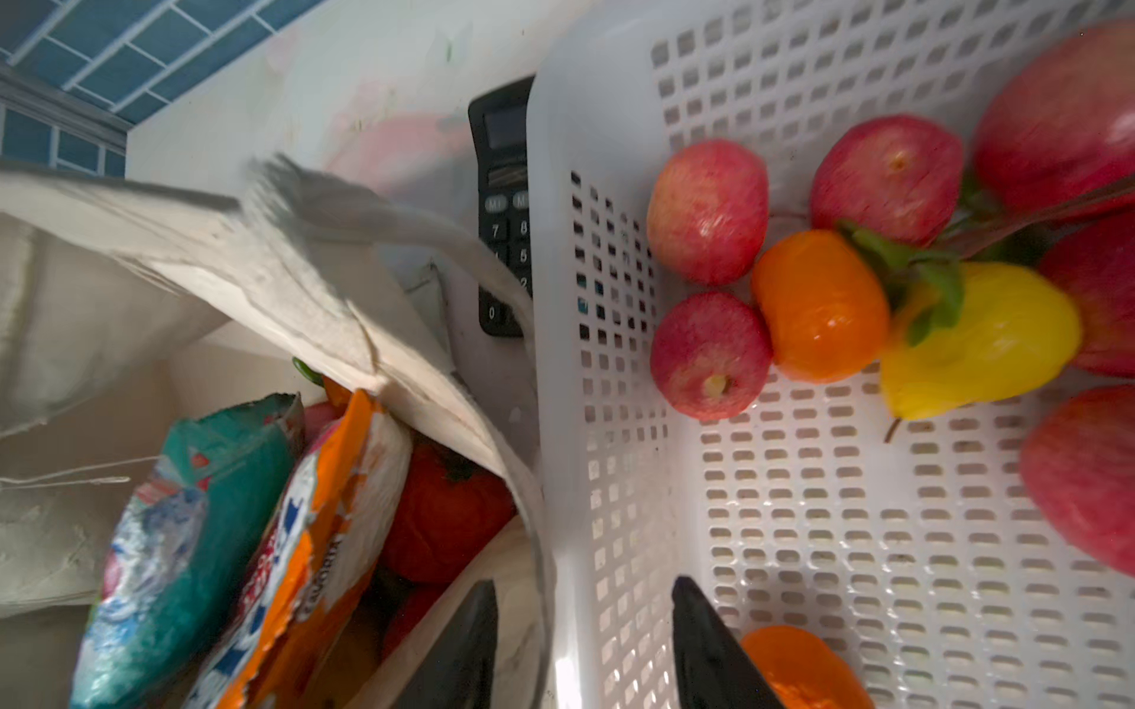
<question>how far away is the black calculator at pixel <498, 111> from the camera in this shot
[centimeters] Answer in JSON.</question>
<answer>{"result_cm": 25.5}</answer>
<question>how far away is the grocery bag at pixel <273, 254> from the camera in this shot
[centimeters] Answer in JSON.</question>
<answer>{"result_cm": 9.4}</answer>
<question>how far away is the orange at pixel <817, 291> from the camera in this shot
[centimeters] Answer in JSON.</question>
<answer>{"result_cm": 15.5}</answer>
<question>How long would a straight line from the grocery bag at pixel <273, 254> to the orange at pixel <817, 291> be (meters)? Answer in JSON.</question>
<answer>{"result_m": 0.176}</answer>
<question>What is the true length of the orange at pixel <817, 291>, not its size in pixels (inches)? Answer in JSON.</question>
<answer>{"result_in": 2.3}</answer>
